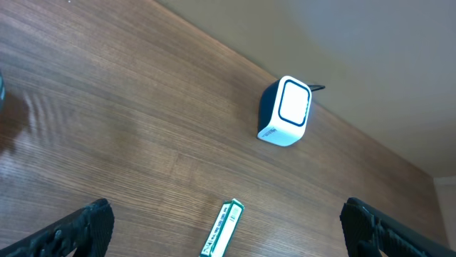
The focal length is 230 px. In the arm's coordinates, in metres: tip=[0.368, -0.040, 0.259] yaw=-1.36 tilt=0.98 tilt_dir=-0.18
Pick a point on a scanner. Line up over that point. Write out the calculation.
Scanner: at (286, 111)
Spot straight below the gripper: (126, 224)
Offset right in the picture ≈ 0.244 m
Offset up in the picture ≈ 0.210 m
Picture right, in the arm's axes = (cos(yaw), sin(yaw)) = (cos(-1.36), sin(-1.36)) = (0.209, -0.978)
Picture up, in the arm's axes = (-sin(yaw), cos(yaw)) = (0.978, 0.209)
Move = offset right × picture right + offset up × picture up = 0.244 × (0.209, -0.978) + 0.210 × (0.978, 0.209) = (0.256, -0.195) m
New position = tip + move = (0.368, -0.040) + (0.256, -0.195) = (0.624, -0.235) m
Distance to move = √(0.256² + (-0.195)²) = 0.322 m
Already lined up (within 0.02 m)? 0.322 ≥ 0.02, so no
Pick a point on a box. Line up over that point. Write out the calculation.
Box: at (222, 230)
Spot straight below the gripper: (126, 224)
Offset right in the picture ≈ 0.132 m
Offset up in the picture ≈ -0.005 m
Picture right, in the arm's axes = (cos(yaw), sin(yaw)) = (cos(-1.36), sin(-1.36)) = (0.209, -0.978)
Picture up, in the arm's axes = (-sin(yaw), cos(yaw)) = (0.978, 0.209)
Move = offset right × picture right + offset up × picture up = 0.132 × (0.209, -0.978) + (-0.005) × (0.978, 0.209) = (0.023, -0.130) m
New position = tip + move = (0.368, -0.040) + (0.023, -0.130) = (0.391, -0.170) m
Distance to move = √(0.023² + (-0.130)²) = 0.132 m
Already lined up (within 0.02 m)? 0.132 ≥ 0.02, so no
